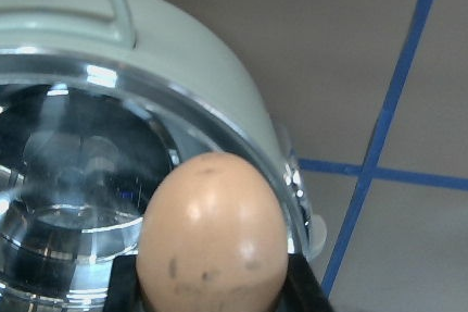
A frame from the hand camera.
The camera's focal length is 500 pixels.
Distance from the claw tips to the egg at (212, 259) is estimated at 3 centimeters.
